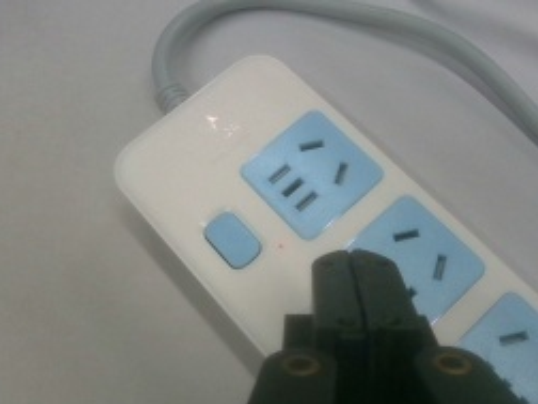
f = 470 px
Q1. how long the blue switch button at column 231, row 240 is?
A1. approximately 18 millimetres

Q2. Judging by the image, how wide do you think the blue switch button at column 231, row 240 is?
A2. approximately 12 millimetres

